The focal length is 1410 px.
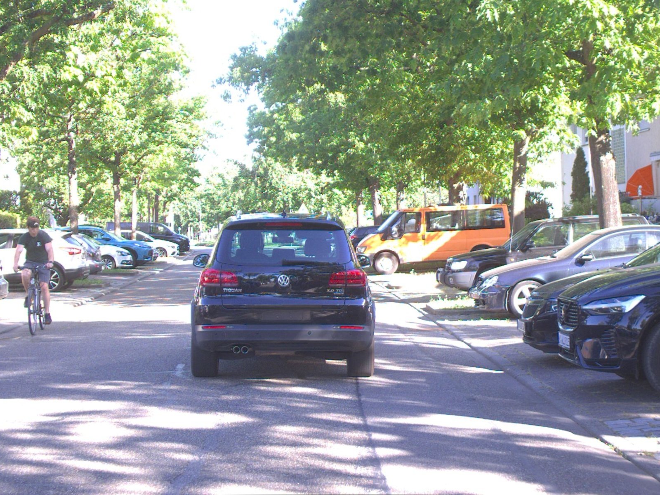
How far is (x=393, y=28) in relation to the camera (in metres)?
35.6

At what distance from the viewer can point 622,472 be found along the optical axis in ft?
29.6

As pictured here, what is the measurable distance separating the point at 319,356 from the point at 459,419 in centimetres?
245

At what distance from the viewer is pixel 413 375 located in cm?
1451

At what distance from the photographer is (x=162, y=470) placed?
8953mm

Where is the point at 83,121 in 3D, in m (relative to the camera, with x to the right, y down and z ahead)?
(-8.39, -4.28, 48.18)

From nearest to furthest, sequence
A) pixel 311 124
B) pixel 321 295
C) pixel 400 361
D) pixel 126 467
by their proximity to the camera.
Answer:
pixel 126 467
pixel 321 295
pixel 400 361
pixel 311 124

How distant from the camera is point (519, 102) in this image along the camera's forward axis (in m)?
27.6

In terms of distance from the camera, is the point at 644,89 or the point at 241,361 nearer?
the point at 241,361

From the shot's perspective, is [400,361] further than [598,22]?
No

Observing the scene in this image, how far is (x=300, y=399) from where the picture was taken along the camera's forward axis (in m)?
12.6

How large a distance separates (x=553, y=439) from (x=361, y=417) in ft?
5.92

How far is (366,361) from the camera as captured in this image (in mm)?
13615

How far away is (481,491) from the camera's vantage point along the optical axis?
8.27 meters

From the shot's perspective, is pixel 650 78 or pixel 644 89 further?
pixel 650 78

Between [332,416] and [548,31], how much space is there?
1607 cm

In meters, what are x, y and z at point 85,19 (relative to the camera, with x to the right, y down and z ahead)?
(-5.64, -5.22, 32.62)

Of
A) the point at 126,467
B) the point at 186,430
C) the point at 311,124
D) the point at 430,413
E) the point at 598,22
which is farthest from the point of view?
the point at 311,124

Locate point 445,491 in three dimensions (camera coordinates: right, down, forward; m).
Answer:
(0.67, 1.40, 8.17)

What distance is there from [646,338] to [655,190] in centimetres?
4143

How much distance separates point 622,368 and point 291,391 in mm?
3118

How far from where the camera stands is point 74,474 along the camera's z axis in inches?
346

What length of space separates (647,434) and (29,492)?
4646 millimetres
